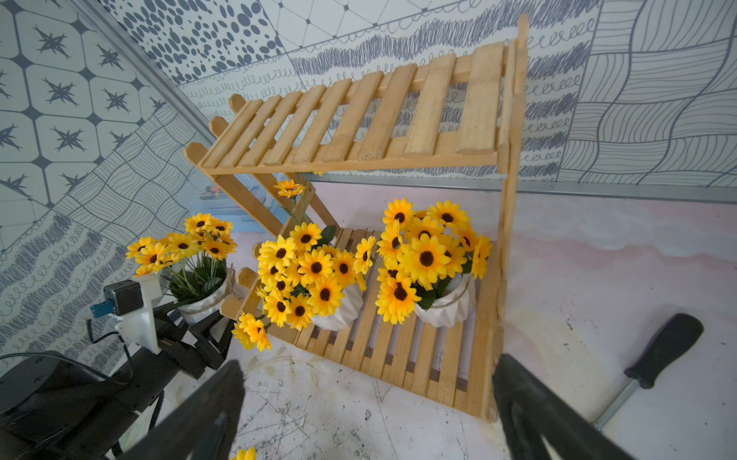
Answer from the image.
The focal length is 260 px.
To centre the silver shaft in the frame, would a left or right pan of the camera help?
Right
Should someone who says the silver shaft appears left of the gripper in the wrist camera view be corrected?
Yes
